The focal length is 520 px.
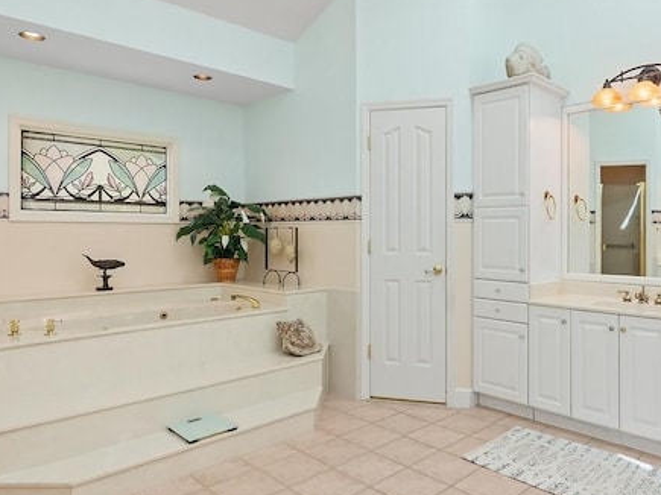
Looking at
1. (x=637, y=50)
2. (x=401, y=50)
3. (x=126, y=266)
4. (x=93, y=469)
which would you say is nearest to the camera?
(x=93, y=469)

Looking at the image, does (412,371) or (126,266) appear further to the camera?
(126,266)

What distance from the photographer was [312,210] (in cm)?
428

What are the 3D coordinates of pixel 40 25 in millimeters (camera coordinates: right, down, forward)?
(-1753, -1363, 3302)

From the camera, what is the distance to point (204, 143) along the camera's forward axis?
495 centimetres

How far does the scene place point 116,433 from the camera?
9.24ft

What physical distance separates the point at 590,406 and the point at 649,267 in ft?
3.20

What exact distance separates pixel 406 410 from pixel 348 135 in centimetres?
203

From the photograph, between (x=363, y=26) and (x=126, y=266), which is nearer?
(x=363, y=26)

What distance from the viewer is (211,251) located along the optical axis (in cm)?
468

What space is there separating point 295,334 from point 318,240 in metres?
0.84

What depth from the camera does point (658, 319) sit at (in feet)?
8.67

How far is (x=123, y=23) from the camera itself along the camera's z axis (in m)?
3.61

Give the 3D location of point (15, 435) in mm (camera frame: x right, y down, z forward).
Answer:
(-1390, 832, 2527)

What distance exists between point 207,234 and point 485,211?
259 cm

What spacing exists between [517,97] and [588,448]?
7.18 ft

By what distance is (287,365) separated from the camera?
11.5 feet

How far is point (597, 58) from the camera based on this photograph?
3.30 meters

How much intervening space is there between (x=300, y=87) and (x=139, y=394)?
2.70m

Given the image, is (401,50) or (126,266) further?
(126,266)

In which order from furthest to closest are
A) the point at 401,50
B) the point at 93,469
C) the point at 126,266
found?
the point at 126,266 > the point at 401,50 > the point at 93,469

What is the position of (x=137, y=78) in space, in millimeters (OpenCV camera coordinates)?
(-1553, -1386, 4347)

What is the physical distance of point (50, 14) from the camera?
3.33 meters
